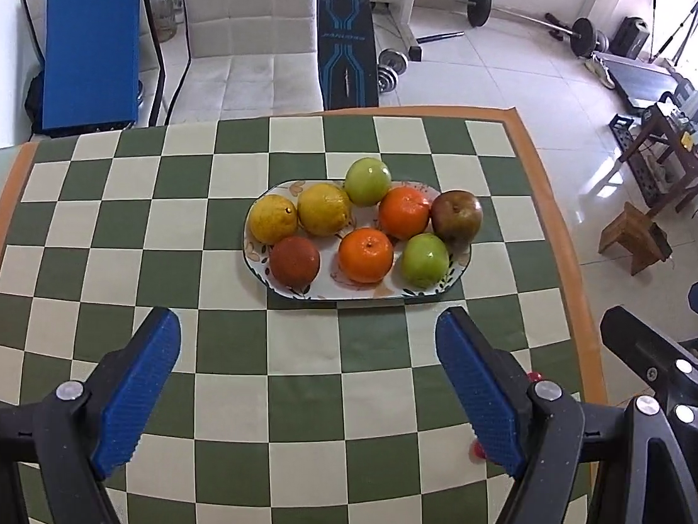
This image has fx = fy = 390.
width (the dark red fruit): 5.8 centimetres.
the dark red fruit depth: 40.1 centimetres.
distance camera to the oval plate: 42.7 centimetres.
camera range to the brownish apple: 41.0 centimetres.
